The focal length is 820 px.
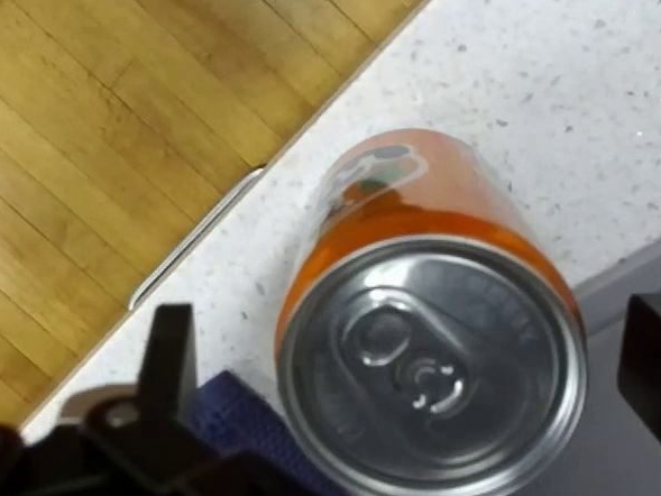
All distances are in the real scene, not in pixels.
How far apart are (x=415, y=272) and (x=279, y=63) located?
0.93m

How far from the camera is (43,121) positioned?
42.64 inches

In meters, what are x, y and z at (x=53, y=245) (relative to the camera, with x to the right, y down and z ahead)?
(-0.394, -0.004, 1.137)

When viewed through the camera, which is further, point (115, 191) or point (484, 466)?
point (115, 191)

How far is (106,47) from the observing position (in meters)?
1.05

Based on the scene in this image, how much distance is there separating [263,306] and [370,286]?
118 mm

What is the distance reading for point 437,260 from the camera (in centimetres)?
14.3

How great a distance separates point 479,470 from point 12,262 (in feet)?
3.64

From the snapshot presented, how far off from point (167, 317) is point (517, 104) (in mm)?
135

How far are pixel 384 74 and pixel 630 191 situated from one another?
7.7 centimetres

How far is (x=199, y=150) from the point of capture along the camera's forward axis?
3.541ft

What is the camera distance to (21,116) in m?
1.08

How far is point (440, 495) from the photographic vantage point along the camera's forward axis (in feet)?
0.49

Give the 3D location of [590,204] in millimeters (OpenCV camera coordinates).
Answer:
(74, -12, 245)

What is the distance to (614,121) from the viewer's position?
0.24 metres

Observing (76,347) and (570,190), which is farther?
(76,347)

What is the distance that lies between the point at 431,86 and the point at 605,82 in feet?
0.15

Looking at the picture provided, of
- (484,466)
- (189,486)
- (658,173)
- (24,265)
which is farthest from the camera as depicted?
(24,265)

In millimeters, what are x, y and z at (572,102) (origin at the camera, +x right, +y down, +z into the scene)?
(67, -41, 238)

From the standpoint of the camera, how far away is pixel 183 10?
1026mm

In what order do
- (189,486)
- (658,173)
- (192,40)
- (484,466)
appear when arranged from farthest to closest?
(192,40) → (658,173) → (484,466) → (189,486)

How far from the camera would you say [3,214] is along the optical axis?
1.13 metres
